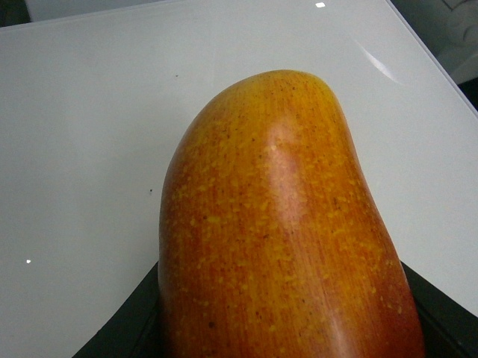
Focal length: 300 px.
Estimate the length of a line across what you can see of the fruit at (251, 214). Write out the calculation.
Actual size ≈ 5.1 cm
Endpoints: (160, 214), (378, 214)
Size in pixels = 378 − 160 = 218 px
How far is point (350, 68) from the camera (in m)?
0.202
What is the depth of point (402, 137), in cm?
18.6
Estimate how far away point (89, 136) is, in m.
0.157
